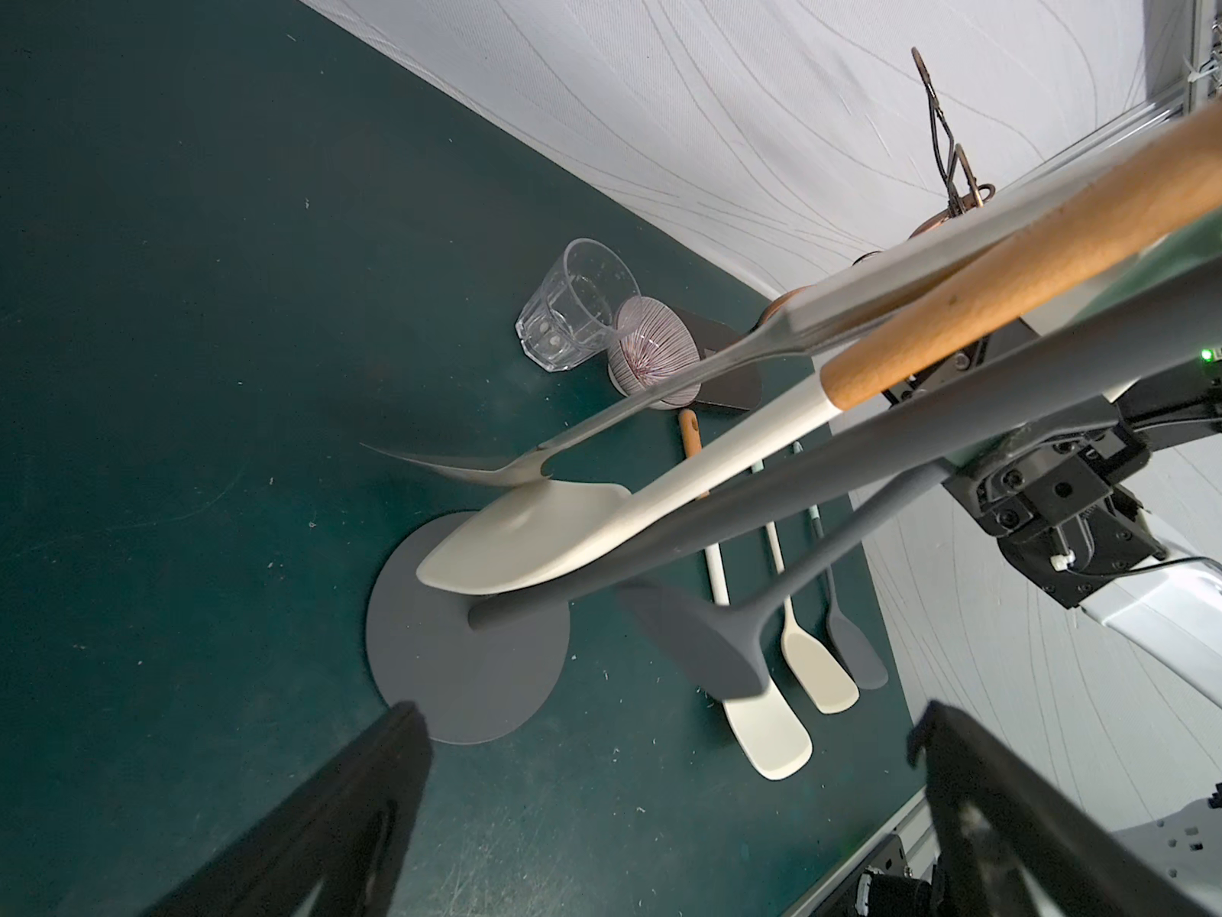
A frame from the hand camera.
The length of the cup at pixel x=568, y=316 is what in metres?
=> 0.112
Hey, how wide's the cup at pixel x=568, y=316 in metres?
=> 0.070
What distance is the cup at pixel x=568, y=316 from the camera at in metres?
=> 0.414
